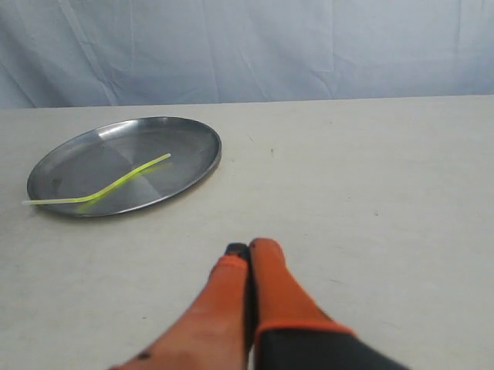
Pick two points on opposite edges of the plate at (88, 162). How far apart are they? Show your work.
Actual span ≈ 26.1 cm
Edges: (28, 192), (220, 141)
Span in pixels = √((220 - 28)² + (192 - 141)²) = 199 px
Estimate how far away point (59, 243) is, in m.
0.424
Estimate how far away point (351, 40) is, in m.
0.733
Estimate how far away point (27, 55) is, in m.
0.889
